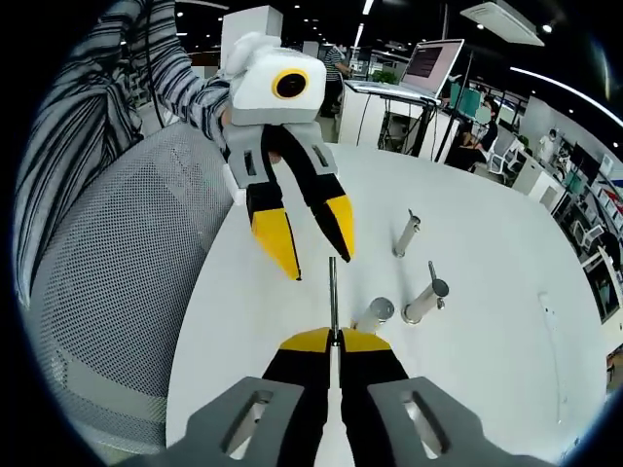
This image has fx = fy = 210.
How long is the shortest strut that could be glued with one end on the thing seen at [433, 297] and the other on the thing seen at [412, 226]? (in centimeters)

5.0

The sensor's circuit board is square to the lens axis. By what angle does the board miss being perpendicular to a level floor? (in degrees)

47

